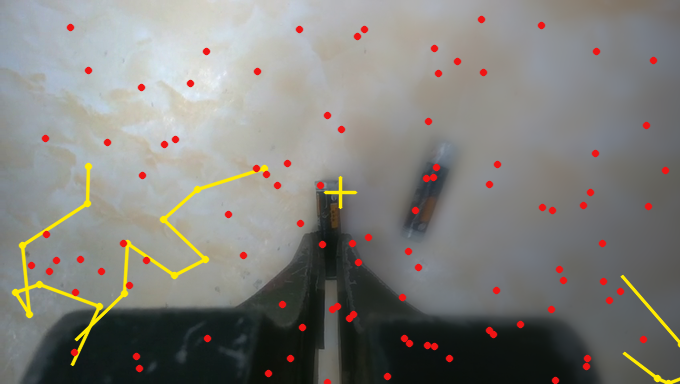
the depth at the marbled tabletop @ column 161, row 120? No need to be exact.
153 millimeters.
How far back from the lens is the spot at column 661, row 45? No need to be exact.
139 millimeters.
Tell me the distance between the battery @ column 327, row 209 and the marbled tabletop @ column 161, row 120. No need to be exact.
84 millimeters.
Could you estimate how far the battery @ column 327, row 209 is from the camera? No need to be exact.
147 millimeters.
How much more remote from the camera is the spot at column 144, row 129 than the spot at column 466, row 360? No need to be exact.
123 millimeters.
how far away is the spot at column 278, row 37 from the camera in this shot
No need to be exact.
147 millimeters.
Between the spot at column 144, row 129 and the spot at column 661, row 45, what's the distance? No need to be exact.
220 millimeters.
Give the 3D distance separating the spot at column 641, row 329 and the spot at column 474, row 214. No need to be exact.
88 millimeters.
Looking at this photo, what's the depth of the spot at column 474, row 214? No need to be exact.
149 millimeters.
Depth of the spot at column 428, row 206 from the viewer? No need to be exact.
146 millimeters.
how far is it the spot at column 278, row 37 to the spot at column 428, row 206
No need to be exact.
96 millimeters.
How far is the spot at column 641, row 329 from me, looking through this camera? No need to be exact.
149 millimeters.
